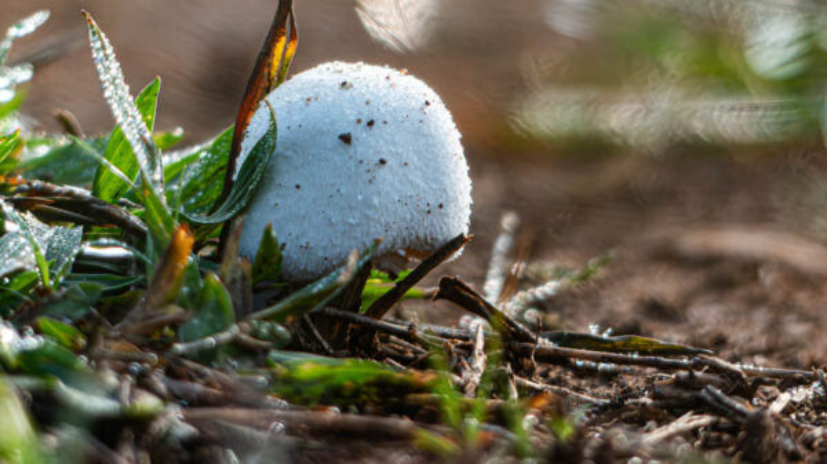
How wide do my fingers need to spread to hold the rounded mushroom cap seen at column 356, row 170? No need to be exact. 38 millimetres
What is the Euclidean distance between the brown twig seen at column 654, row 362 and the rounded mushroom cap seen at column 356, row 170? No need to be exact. 63 millimetres
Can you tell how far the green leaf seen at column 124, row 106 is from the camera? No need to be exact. 190 millimetres
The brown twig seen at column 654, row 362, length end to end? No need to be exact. 55 millimetres
